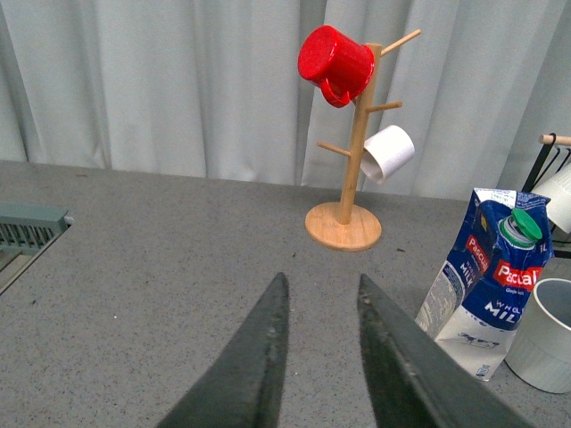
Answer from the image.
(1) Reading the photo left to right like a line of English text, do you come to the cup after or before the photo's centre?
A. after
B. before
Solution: A. after
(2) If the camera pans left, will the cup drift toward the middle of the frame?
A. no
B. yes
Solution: A. no
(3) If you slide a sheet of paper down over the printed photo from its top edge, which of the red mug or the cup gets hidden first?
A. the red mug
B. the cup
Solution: A. the red mug
